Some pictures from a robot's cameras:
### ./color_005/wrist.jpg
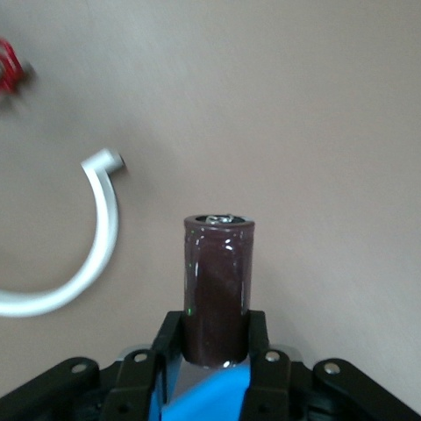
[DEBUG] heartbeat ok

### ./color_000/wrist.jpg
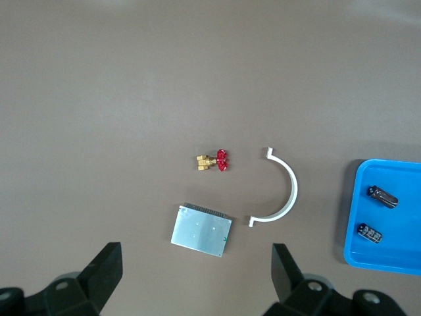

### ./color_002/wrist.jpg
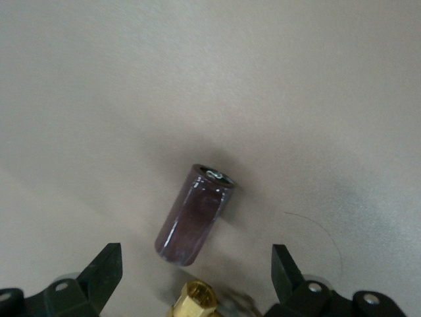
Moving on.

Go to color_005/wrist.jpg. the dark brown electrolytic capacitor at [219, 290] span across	28 millimeters
